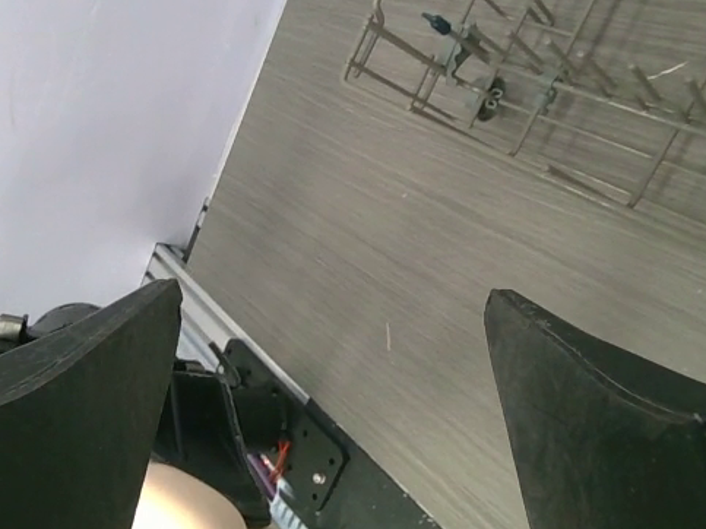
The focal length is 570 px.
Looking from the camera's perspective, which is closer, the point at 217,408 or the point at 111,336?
the point at 111,336

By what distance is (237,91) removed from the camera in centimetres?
73.6

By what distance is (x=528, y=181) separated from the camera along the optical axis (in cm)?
43.3

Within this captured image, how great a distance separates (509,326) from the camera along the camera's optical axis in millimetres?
130

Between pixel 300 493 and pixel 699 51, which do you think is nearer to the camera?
pixel 699 51

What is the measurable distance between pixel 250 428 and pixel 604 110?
397 millimetres

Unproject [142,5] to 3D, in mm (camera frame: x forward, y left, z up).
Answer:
(606, 232, 285)

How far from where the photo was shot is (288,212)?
606 mm

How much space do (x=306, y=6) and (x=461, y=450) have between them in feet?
1.56

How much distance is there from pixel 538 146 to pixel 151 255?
54.6 centimetres

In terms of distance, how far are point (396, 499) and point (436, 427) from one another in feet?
0.24

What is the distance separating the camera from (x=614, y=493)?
82 millimetres

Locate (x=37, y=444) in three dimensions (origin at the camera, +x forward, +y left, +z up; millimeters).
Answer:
(81, 45, -26)

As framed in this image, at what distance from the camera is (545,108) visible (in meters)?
0.39

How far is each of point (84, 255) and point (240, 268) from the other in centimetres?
21.9

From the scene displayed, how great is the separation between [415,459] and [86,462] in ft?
1.36

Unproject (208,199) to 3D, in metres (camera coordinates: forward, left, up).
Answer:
(0.738, 0.189, 0.085)

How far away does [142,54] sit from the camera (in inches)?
24.97

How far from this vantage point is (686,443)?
65 millimetres

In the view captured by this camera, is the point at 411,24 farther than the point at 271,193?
No

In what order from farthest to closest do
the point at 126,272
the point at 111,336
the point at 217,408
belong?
the point at 126,272 > the point at 217,408 > the point at 111,336

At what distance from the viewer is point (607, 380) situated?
0.09 m

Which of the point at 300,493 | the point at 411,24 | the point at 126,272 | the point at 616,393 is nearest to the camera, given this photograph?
the point at 616,393
